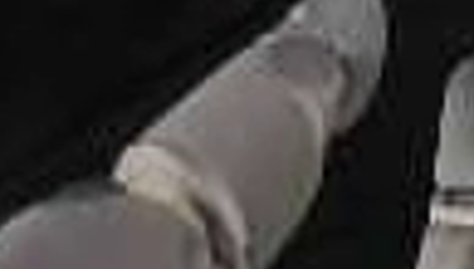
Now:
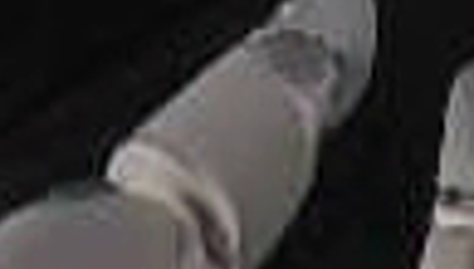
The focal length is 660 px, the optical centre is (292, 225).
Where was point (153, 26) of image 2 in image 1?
[179, 59]
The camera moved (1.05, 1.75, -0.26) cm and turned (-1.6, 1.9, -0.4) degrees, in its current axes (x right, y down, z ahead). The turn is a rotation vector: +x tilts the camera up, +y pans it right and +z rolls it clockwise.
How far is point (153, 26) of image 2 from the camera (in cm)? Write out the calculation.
Match in image 1: (179, 59)
Lens distortion: too large to triangulate
Depth by eye ≈ 160.3 cm
